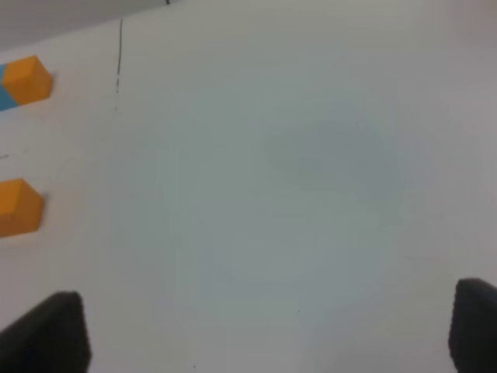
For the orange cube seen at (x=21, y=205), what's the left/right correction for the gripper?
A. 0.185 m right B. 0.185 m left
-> B
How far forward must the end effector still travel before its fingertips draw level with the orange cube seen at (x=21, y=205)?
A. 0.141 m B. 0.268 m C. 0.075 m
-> B
